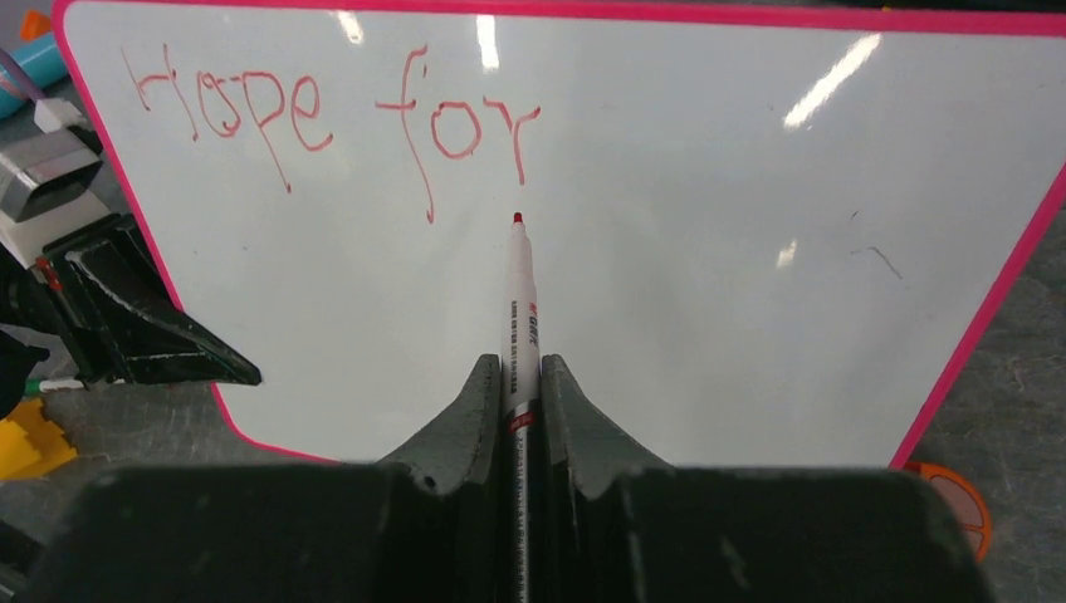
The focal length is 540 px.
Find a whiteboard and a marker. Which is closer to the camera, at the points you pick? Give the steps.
Whiteboard: at (778, 179), depth ≈ 20.6 cm
Marker: at (523, 423), depth ≈ 11.8 cm
Compare the depths: 11.8 < 20.6
Closer to the camera: marker
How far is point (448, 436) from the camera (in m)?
0.090
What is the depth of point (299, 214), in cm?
27.4
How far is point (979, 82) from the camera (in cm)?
17.5
